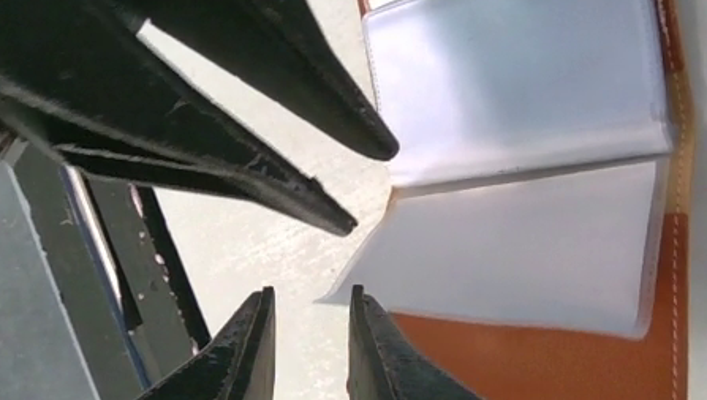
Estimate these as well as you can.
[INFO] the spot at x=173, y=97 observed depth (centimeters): 13.7
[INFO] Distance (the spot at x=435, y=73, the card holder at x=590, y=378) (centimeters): 10.8
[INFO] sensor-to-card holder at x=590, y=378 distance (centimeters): 17.9
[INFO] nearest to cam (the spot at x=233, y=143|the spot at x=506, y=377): spot at x=233, y=143
